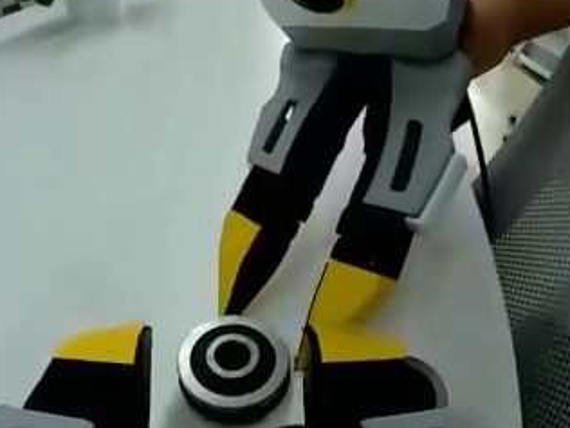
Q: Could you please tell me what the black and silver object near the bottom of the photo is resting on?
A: It is resting on a white surface that looks like a tabletop.
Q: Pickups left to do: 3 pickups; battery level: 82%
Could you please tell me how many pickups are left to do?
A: There are 3 pickups left to do.
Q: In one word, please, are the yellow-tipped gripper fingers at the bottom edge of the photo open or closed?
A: Open
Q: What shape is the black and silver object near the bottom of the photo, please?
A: It is round, like a disc.
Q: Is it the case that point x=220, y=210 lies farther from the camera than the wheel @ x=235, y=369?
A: yes
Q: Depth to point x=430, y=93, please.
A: 12.9 cm
